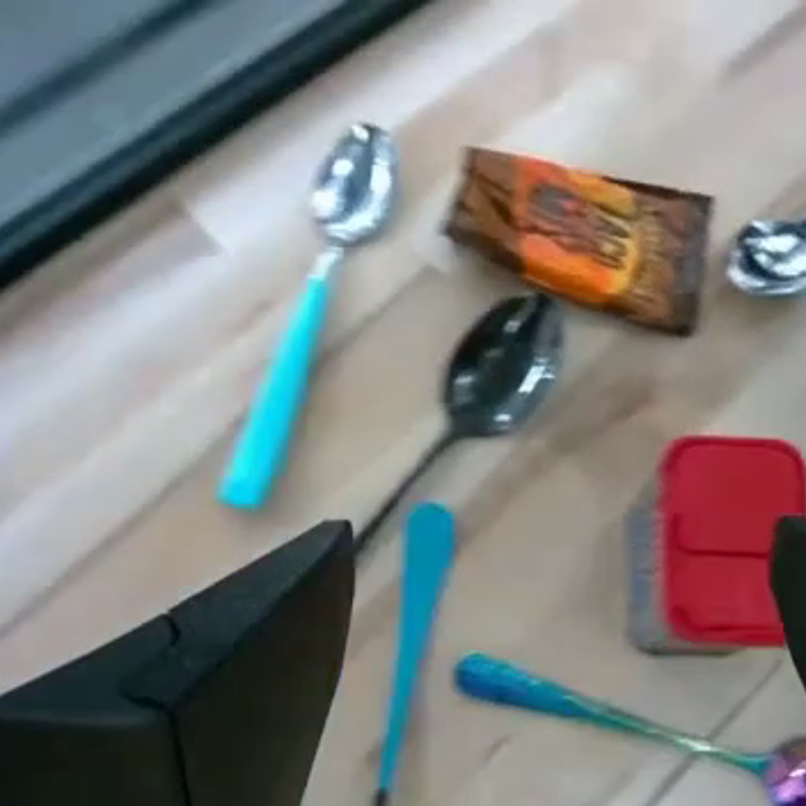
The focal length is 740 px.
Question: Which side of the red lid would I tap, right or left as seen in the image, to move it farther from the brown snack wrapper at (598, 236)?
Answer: left

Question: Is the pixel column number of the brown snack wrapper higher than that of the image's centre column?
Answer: yes

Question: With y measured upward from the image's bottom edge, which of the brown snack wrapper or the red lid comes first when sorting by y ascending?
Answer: the red lid

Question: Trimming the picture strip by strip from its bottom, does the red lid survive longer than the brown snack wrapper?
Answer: no

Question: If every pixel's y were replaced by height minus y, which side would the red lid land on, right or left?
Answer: right

